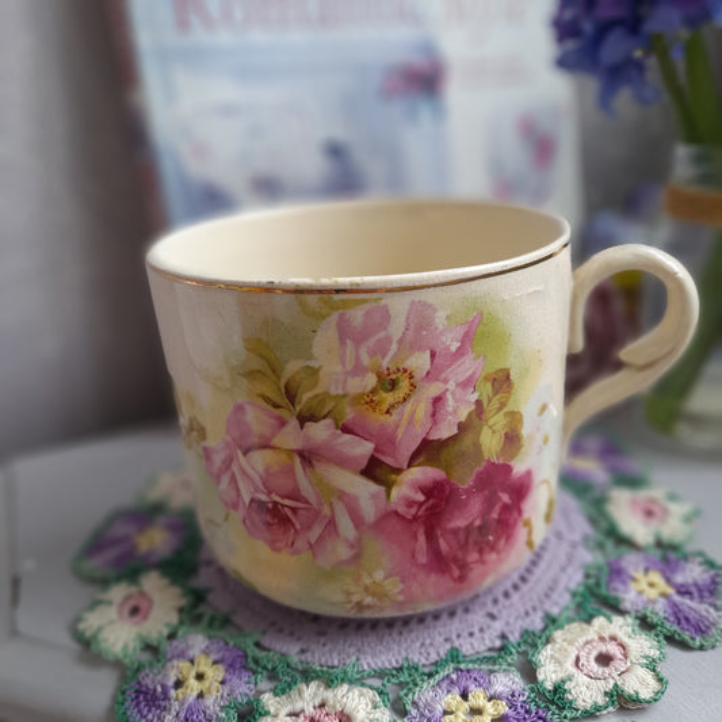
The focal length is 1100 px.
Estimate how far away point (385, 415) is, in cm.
23.6
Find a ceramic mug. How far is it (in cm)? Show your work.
Position in the image: (384, 392)
Opposite edges: (188, 444), (696, 306)
Span in the image = √((696 - 188)² + (444 - 306)²) = 526 px
Actual span ≈ 11.8 cm
Distance from the camera = focal length × actual span / span in the image = 1100 × 11.8 / 526 = 24.7 cm
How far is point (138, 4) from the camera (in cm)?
35.1
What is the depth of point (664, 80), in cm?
31.7
